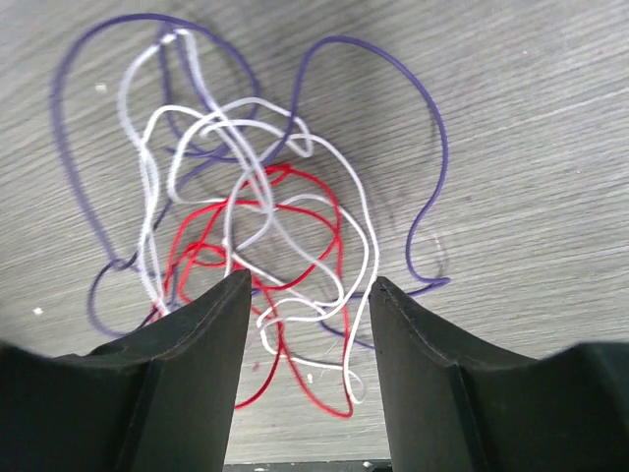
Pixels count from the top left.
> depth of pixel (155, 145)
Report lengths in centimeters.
17.2
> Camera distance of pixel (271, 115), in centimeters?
15.6
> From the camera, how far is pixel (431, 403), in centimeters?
7.2
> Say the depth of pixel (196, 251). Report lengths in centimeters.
19.9
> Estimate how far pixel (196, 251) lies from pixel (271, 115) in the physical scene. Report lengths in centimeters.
8.4
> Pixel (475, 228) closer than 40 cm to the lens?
Yes
